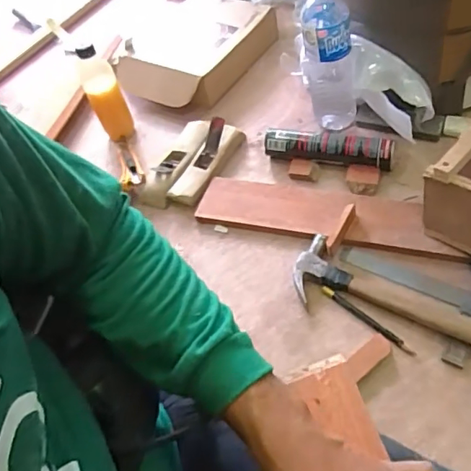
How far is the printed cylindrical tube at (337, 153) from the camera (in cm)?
82.4
